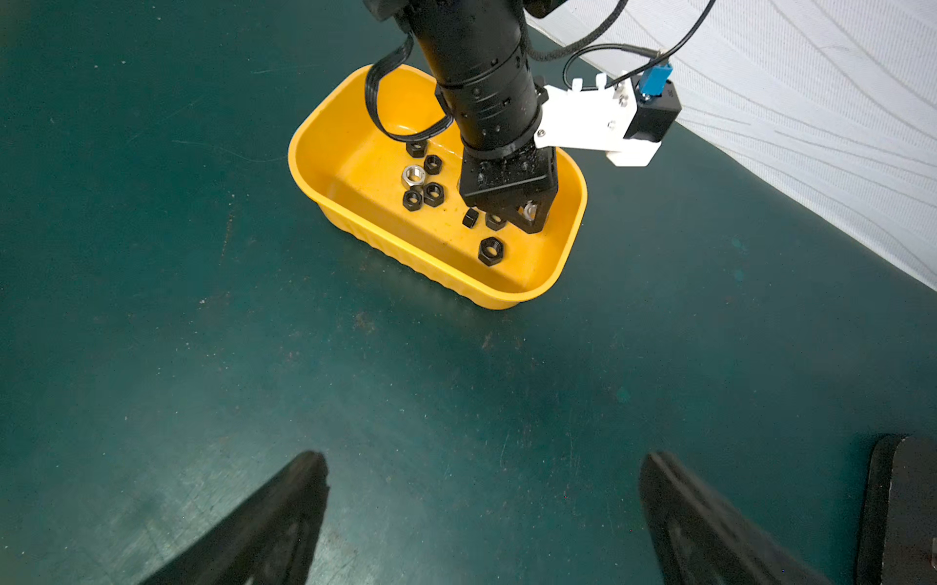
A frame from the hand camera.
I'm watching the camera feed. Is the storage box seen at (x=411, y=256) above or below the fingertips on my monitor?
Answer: Above.
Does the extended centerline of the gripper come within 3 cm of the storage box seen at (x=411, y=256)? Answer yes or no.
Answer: No.
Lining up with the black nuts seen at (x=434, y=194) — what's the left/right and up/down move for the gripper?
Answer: Left: 5.2 cm and up: 1.2 cm.
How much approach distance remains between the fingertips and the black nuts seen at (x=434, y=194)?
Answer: About 29.9 cm.
